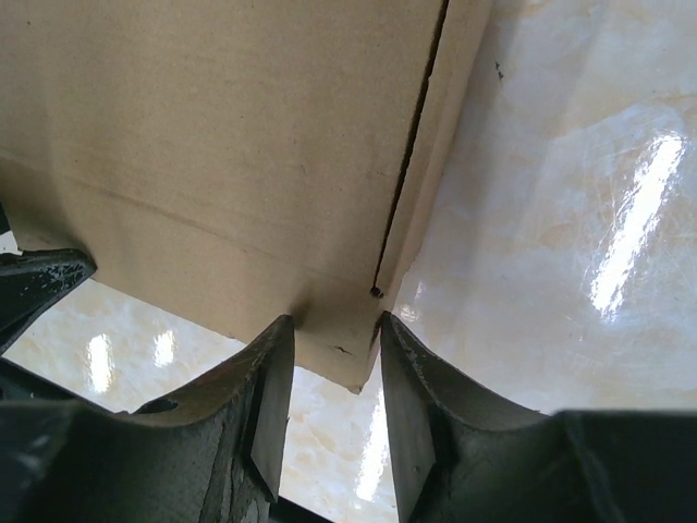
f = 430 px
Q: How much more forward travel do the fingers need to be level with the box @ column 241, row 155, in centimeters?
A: 3.0 cm
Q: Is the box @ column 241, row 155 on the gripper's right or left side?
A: left
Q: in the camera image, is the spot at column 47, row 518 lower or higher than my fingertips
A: lower
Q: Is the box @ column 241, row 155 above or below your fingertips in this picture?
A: above
